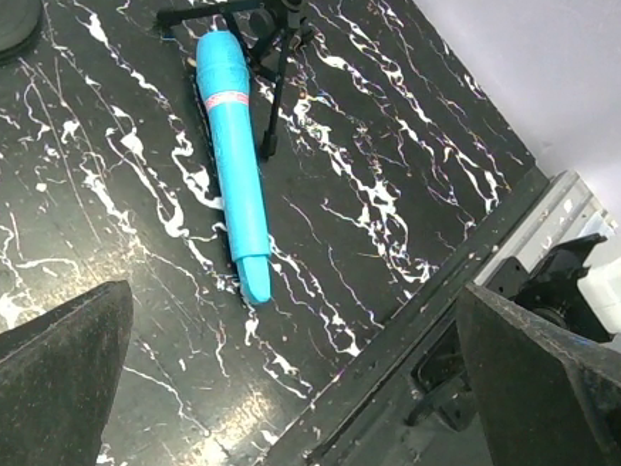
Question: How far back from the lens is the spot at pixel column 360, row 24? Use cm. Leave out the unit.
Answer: 62.7

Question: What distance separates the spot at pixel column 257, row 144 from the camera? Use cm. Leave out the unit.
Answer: 50.6

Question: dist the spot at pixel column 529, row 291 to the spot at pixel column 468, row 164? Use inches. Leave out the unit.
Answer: 8.5

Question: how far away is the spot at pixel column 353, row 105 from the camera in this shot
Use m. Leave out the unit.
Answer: 0.579

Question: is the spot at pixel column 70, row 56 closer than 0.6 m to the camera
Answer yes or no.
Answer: Yes.

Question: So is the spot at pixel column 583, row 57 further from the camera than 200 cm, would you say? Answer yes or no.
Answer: No.

